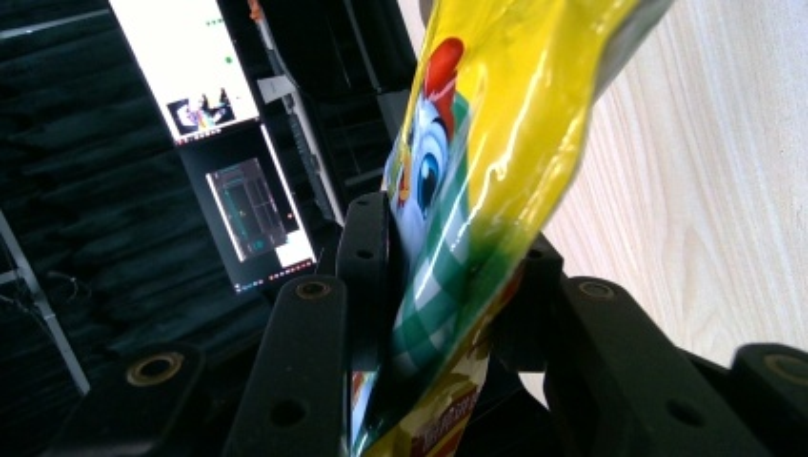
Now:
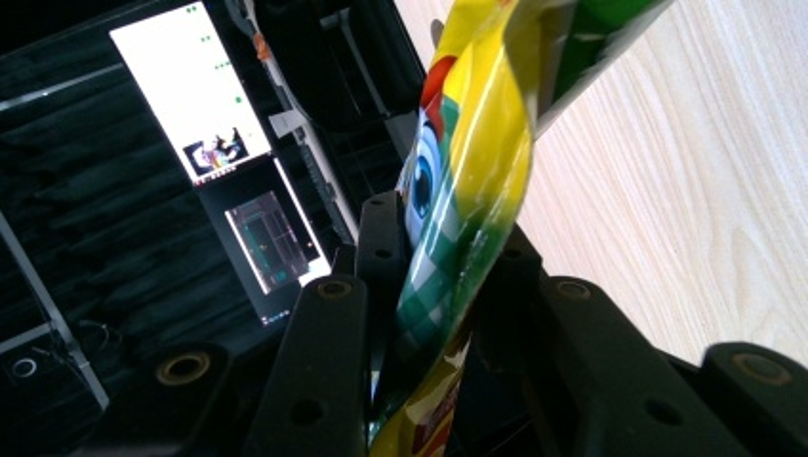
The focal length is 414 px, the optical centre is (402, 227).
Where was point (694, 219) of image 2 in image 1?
[651, 216]
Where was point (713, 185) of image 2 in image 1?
[672, 181]
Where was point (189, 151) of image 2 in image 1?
[173, 108]
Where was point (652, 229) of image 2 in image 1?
[612, 223]
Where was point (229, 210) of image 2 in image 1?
[210, 173]
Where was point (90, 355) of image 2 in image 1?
[57, 307]
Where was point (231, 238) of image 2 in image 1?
[210, 202]
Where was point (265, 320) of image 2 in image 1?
[238, 288]
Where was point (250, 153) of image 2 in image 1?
[237, 116]
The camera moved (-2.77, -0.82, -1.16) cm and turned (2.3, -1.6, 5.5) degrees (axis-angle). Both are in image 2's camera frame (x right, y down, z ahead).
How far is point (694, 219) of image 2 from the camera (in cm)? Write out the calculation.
Same point in image 1: (651, 216)
Lens distortion: small
Without the rotation = (651, 216) rotated by (-2.3, 1.6, -5.5) degrees = (665, 208)
Parallax in x = 665 - 694 = -29 px
Pixels from centre = 665 - 402 = 263 px
Depth = (focal length * move right - pixels from centre * move ahead) / parallax = (414 * (-2.77) - 263 * (-1.16)) / (-29) = (-1146.78 - (-305.08)) / (-29) = -841.7 / (-29) = 29.0 cm
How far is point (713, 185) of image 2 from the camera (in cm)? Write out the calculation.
Same point in image 1: (672, 181)
Lens distortion: small
Without the rotation = (672, 181) rotated by (-2.3, 1.6, -5.5) degrees = (682, 170)
Parallax in x = 682 - 713 = -31 px
Pixels from centre = 682 - 402 = 280 px
Depth = (focal length * move right - pixels from centre * move ahead) / parallax = (414 * (-2.77) - 280 * (-1.16)) / (-31) = (-1146.78 - (-324.8)) / (-31) = -821.98 / (-31) = 26.5 cm
